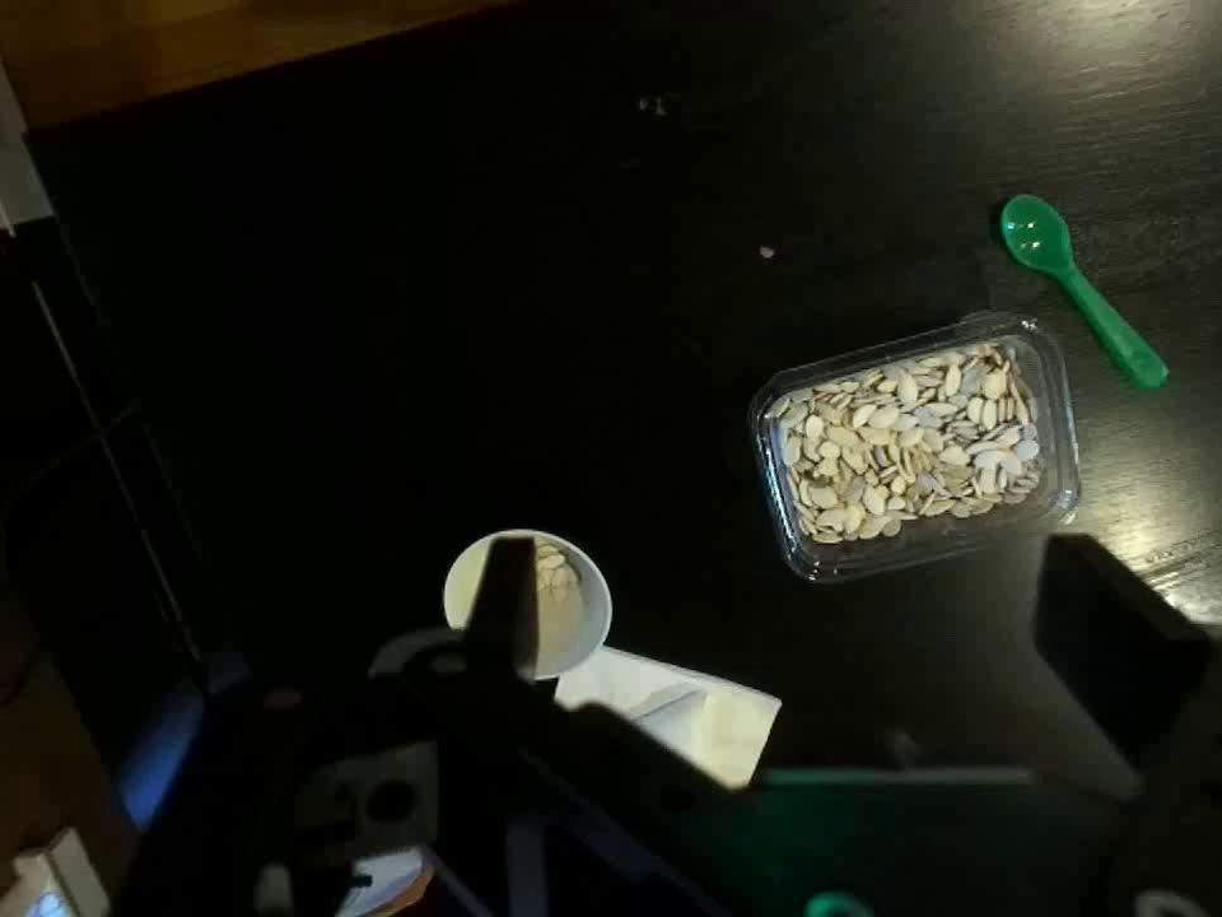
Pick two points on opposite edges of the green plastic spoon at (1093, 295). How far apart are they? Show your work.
True size ≈ 14.9 cm
Opposite edges: (1006, 203), (1167, 373)
Size in the image = sqrt((1167 - 1006)^2 + (373 - 203)^2) = 234 px
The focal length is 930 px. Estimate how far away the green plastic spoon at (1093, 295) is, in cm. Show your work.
Distance = focal length * true size / size in the image = 930 * 14.9 / 234 = 59.2 cm
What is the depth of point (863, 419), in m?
0.592
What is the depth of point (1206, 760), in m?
0.090
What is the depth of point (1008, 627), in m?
0.670
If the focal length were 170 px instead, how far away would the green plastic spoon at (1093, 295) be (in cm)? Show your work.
Distance = focal length * true size / size in the image = 170 * 14.9 / 234 = 10.8 cm
